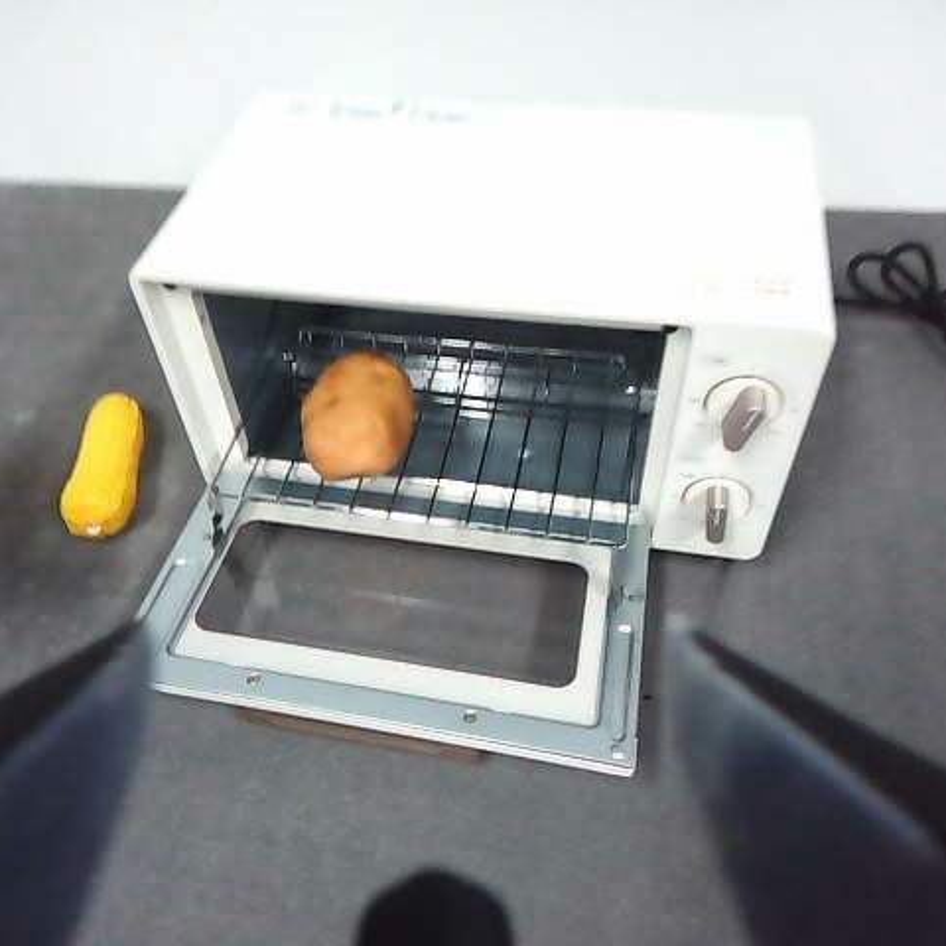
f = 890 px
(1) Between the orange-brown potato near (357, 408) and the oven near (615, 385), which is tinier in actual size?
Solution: the orange-brown potato
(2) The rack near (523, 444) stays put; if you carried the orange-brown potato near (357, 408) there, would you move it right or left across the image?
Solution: right
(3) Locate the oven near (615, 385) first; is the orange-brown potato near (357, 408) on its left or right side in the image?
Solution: left
